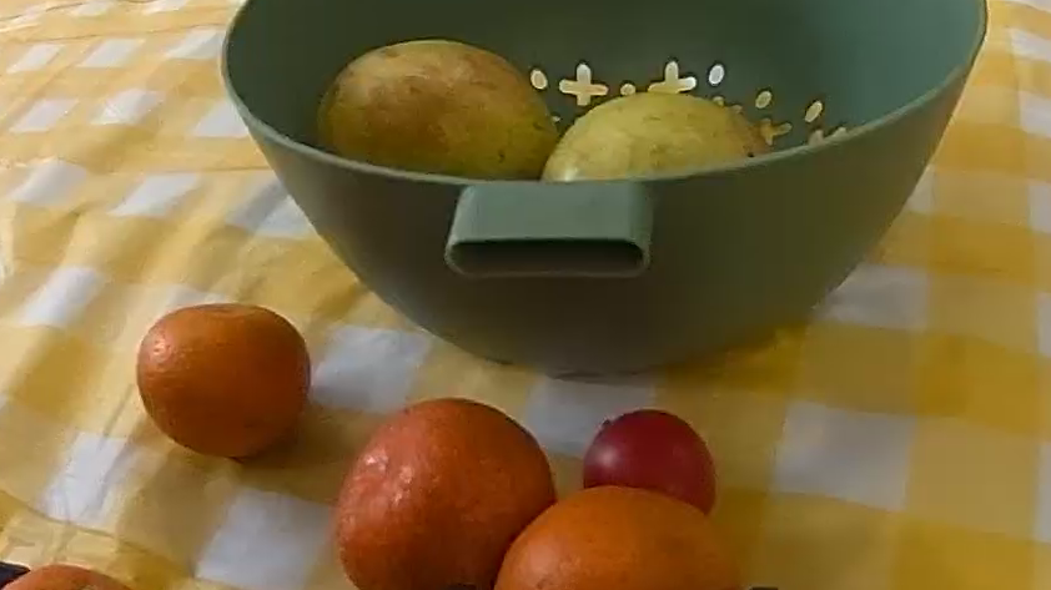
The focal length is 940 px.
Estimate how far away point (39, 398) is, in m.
0.244
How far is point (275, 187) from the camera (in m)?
0.300
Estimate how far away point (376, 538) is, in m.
0.174
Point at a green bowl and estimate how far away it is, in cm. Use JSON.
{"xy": [798, 0], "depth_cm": 28.4}
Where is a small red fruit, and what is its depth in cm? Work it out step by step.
Position in the image: (652, 450)
Edges: (594, 442), (714, 468)
Size in pixels = sqrt((714 - 594)^2 + (468 - 442)^2) = 123 px
Physical size: about 2.6 cm
Depth = focal length * physical size / size in pixels = 940 * 2.6 / 123 = 19.9 cm
